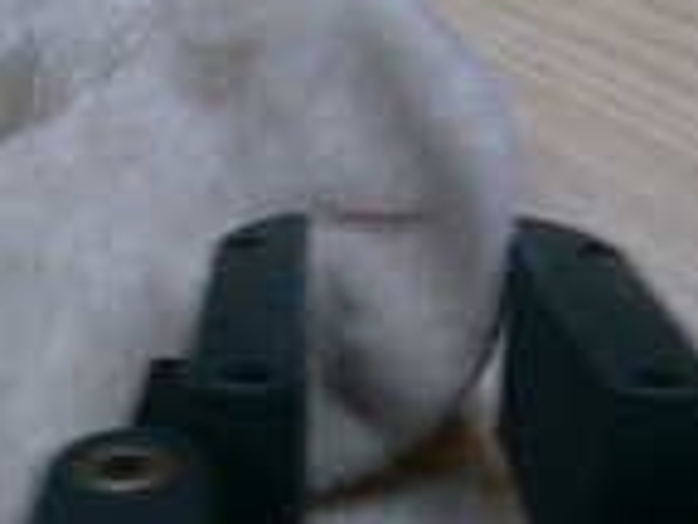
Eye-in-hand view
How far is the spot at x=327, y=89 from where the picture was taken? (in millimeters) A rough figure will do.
110
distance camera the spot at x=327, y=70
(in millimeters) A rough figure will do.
111
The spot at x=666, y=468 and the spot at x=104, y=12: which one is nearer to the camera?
spot at x=666, y=468
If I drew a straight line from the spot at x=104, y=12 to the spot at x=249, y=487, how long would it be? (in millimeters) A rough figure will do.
70
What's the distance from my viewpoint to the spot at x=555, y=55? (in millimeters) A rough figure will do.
140
